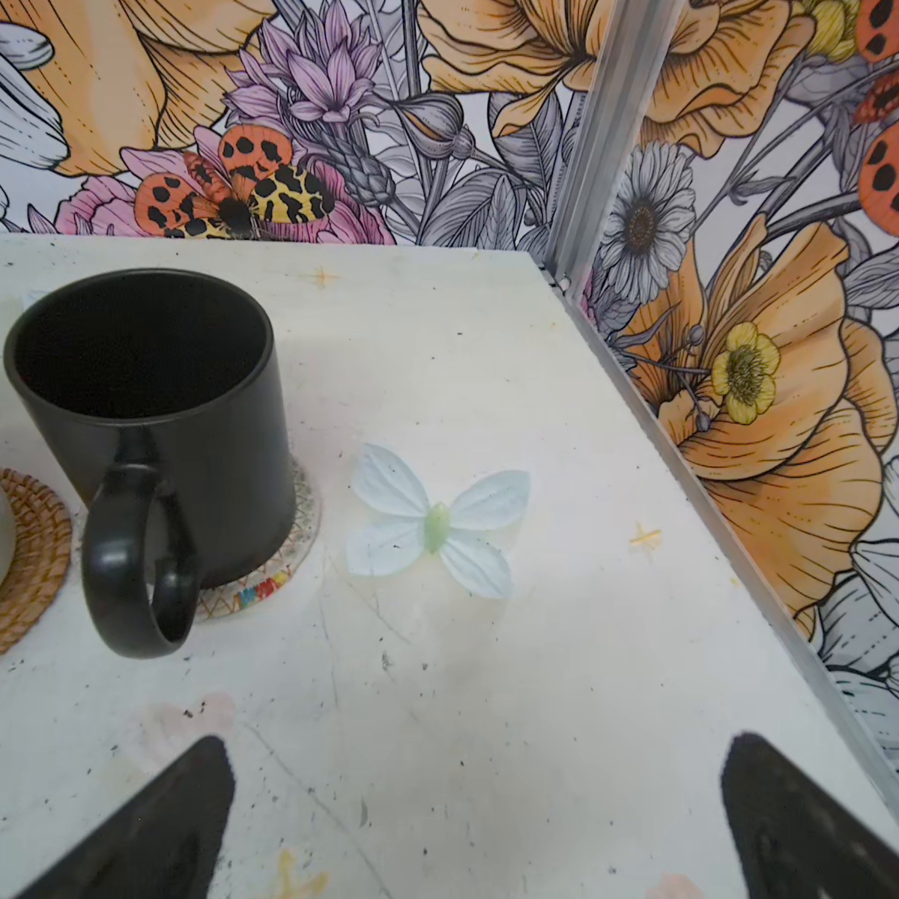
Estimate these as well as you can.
How far is the tan woven round @ column 6, row 622 beyond where the jaws currently end, along the gripper axis?
9.5 centimetres

Sideways, where's the tan woven round @ column 6, row 622 compared to the fingertips?
18.6 centimetres to the left

